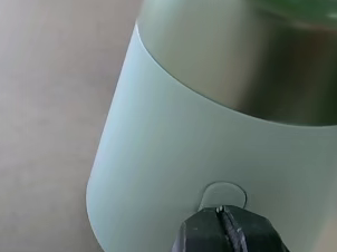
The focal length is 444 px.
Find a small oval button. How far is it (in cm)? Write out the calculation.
Location: (222, 194)
Endpoints: (202, 196), (246, 193)
Size in the image = sqrt((246 - 202)^2 + (196 - 193)^2) = 44 px
Physical size ≈ 1.0 cm
Distance from the camera = focal length * physical size / size in the image = 444 * 1.0 / 44 = 10.1 cm
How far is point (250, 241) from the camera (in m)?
0.08
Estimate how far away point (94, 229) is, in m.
0.14
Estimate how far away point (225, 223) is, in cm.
9.2
